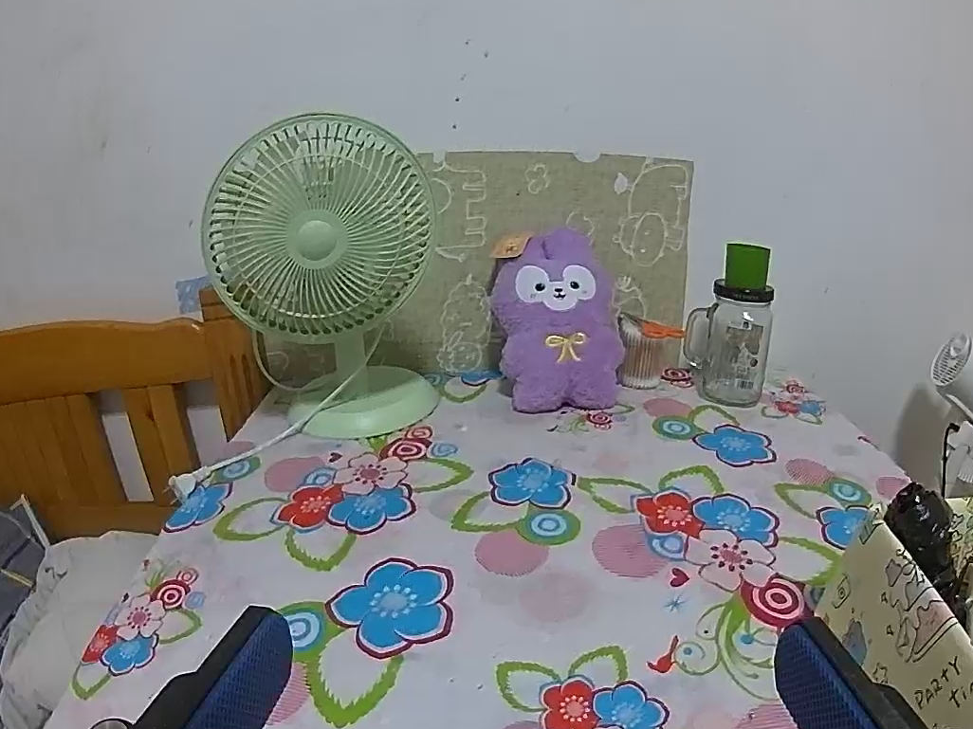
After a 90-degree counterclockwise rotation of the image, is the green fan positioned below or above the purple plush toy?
Below
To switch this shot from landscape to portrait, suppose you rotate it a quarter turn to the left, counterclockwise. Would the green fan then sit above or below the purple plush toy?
Below
